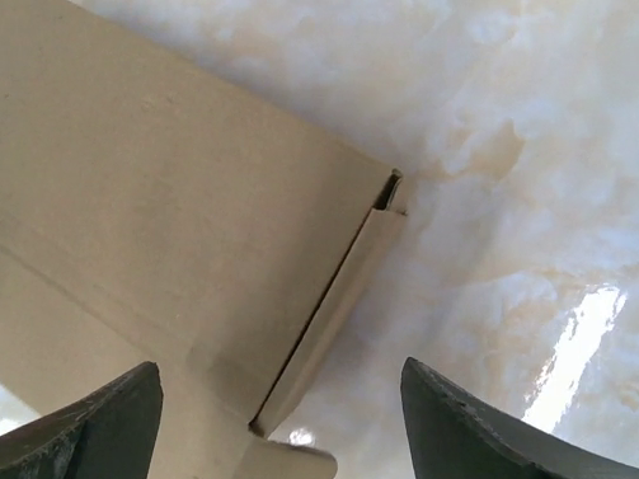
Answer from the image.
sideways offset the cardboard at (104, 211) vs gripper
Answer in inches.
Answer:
2.4 in left.
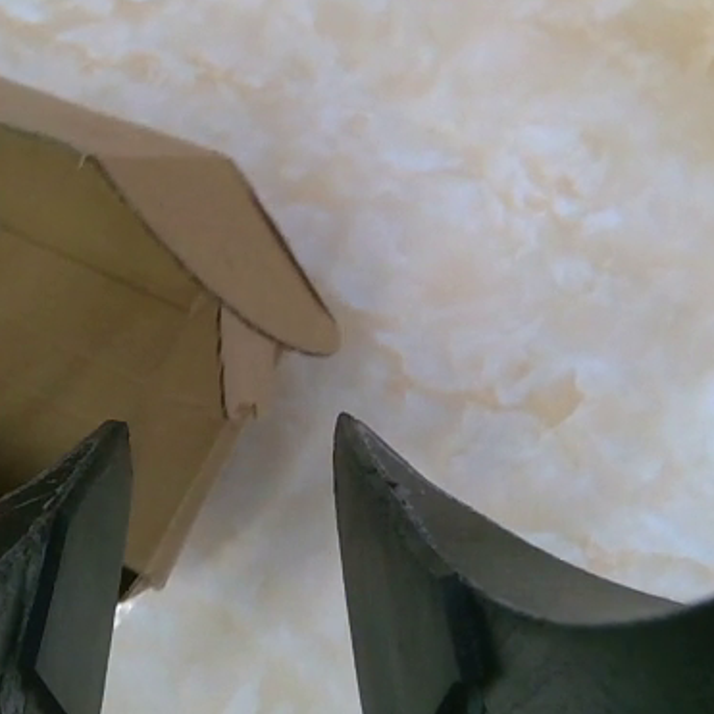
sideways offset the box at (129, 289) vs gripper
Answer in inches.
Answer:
1.5 in left.
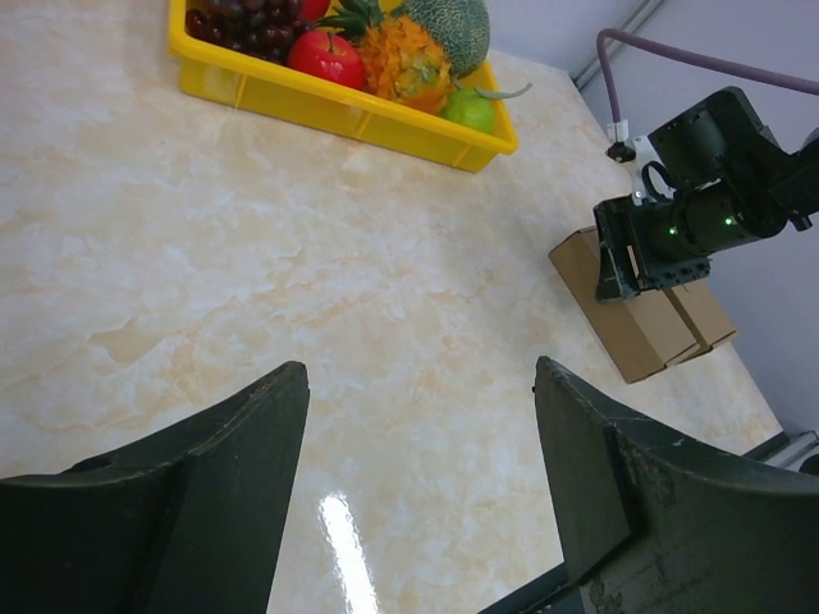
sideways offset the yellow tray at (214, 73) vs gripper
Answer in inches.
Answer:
7.1 in left.
